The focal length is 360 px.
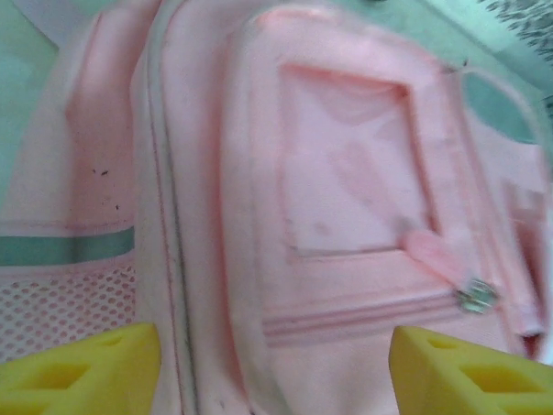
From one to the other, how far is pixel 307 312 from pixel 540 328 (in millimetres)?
121

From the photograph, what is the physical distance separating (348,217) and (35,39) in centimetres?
17.1

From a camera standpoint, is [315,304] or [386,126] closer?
[315,304]

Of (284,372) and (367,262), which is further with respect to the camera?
(367,262)

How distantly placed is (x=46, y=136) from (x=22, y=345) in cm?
8.4

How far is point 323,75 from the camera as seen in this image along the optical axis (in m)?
0.16

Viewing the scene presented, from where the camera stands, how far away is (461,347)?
0.08m

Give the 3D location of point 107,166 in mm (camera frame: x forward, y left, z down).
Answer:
(152, 72, -18)

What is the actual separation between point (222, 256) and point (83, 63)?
11.1 cm

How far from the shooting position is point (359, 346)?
12.5 centimetres

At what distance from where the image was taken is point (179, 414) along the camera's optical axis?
0.337ft

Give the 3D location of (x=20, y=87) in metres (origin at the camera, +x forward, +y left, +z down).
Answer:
(0.162, 0.117, -0.055)

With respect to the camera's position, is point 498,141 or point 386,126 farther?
point 498,141

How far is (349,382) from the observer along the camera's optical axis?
120 millimetres

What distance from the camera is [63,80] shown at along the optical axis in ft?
0.51

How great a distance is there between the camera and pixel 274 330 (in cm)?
11.3

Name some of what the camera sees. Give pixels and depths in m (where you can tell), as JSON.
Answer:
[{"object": "raised square pocket", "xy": [351, 164], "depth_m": 0.153}, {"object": "mesh side panel", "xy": [58, 306]}]

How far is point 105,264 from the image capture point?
0.14 m
